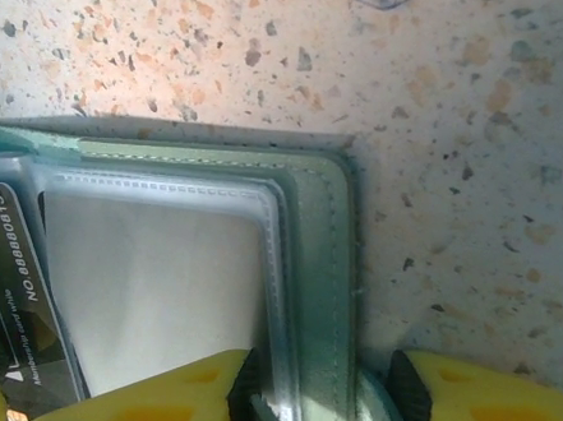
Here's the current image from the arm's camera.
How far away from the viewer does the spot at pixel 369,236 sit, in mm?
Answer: 85 mm
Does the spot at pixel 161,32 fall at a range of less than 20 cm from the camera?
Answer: yes
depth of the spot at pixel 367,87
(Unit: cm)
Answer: 7.7 cm
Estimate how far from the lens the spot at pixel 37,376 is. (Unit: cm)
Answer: 13.8 cm
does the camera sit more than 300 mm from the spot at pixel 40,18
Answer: no
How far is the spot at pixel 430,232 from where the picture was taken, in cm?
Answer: 8.0 cm
